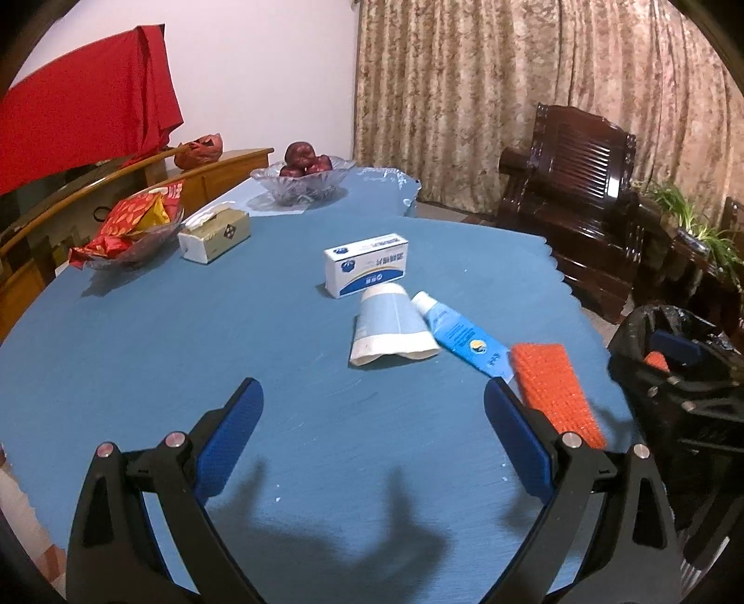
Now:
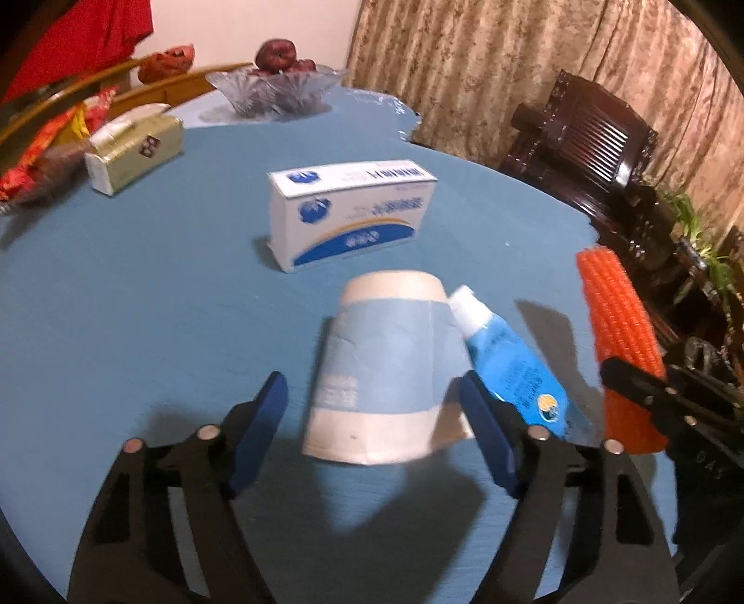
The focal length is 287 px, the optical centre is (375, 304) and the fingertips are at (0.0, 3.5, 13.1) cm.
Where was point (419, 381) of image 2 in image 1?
[392, 322]
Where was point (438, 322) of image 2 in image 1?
[401, 302]
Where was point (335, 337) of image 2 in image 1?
[358, 318]
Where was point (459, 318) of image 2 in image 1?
[418, 305]
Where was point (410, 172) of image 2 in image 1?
[393, 240]
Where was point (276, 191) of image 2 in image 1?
[329, 258]
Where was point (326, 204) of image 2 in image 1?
[353, 262]
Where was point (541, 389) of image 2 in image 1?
[474, 337]
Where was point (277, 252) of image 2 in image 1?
[330, 289]
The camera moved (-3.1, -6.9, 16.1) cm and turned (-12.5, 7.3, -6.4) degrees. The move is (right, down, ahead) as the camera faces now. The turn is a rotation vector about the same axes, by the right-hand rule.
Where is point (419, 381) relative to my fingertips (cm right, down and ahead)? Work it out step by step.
In image 1: (392, 322)
Lens distortion: small
Corrected for the turn = (392, 322) rotated by (12.5, -7.3, 6.4) degrees = (357, 259)
Disparity in y = 259 − 381 = -122 px
Pixels from centre = 259 − 304 = -45 px
Depth = (focal length × move down − pixels from centre × move ahead) / disparity = (287 × (-6.9) − (-45) × 16.1) / (-122) = (-1980.3 − (-724.5)) / (-122) = -1255.8 / (-122) = 10.3 cm
Right of the camera = (x − centre x) × depth / focal length = (419 − 375) × 10.3 / 287 = 1.6 cm
Down from the camera = (y − centre y) × depth / focal length = (381 − 304) × 10.3 / 287 = 2.8 cm
From the fingertips = (right, down, depth) − fingertips = (1.6, 2.8, 10.3) − (0.0, 3.5, 13.1) = (1.6, -0.7, -2.8) cm
Would closing now pinch that exact spot? maybe
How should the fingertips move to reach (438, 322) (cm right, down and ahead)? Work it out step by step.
In image 1: (401, 302)
Lens distortion: small
Corrected for the turn = (401, 302) rotated by (12.5, -7.3, 6.4) degrees = (368, 239)
Disparity in y = 239 − 322 = -83 px
Pixels from centre = 239 − 304 = -65 px
Depth = (focal length × move down − pixels from centre × move ahead) / disparity = (287 × (-6.9) − (-65) × 16.1) / (-83) = (-1980.3 − (-1046.5)) / (-83) = -933.8 / (-83) = 11.3 cm
Right of the camera = (x − centre x) × depth / focal length = (438 − 375) × 11.3 / 287 = 2.5 cm
Down from the camera = (y − centre y) × depth / focal length = (322 − 304) × 11.3 / 287 = 0.7 cm
From the fingertips = (right, down, depth) − fingertips = (2.5, 0.7, 11.3) − (0.0, 3.5, 13.1) = (2.5, -2.8, -1.8) cm
Would closing now pinch that exact spot? no
